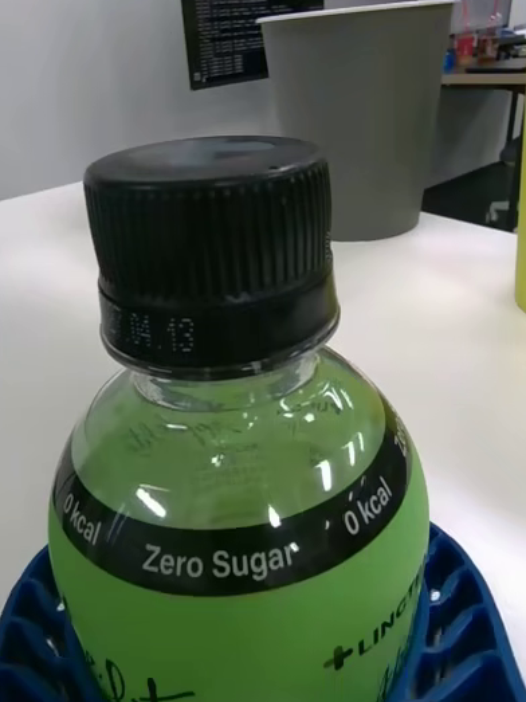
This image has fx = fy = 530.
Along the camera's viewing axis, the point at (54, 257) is 64.5 centimeters out.
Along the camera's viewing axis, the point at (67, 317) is 49.6 centimeters out.
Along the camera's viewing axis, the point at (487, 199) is 296.0 centimeters out.
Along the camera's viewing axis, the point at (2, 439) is 34.7 centimeters out.
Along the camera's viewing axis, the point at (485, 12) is 243.3 centimeters out.
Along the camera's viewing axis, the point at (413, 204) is 59.7 centimeters out.
